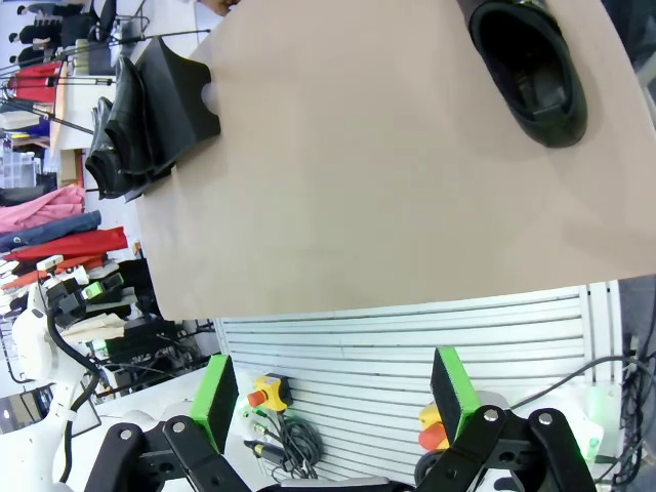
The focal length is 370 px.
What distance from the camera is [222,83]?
2.142 ft

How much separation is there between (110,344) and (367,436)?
8.847ft

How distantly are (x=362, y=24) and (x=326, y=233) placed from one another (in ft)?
0.99

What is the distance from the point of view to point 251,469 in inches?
42.66

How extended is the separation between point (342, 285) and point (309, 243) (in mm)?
86

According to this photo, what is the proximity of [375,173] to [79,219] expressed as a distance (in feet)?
6.16

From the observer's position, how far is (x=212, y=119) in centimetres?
67.0

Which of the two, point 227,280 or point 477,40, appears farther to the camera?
point 227,280

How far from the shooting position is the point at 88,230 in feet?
5.82

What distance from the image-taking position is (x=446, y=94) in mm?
383

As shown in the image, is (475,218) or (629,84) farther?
(475,218)

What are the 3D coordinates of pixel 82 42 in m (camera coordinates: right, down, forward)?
(-2.328, -1.998, 2.586)

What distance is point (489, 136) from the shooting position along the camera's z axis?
1.187 feet

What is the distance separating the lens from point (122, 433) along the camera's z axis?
0.08 metres

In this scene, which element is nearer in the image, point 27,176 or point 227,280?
point 227,280

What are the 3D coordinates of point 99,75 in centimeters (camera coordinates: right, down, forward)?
(-217.3, -169.4, 281.3)

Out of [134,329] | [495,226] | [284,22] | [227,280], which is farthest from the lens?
[134,329]

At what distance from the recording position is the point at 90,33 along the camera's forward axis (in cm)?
262.9

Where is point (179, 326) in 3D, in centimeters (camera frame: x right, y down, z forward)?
(-131.6, 65.9, 311.8)

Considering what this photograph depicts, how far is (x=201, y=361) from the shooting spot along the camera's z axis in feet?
9.88

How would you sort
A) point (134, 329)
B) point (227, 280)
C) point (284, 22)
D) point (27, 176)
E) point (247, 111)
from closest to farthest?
point (284, 22)
point (247, 111)
point (227, 280)
point (134, 329)
point (27, 176)

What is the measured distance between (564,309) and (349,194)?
348 millimetres

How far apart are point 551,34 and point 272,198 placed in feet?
1.58
